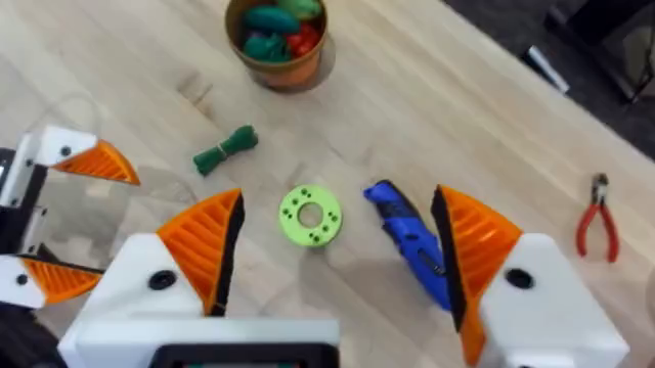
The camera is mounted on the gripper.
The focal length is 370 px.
width of the green disc (millimetres): 86
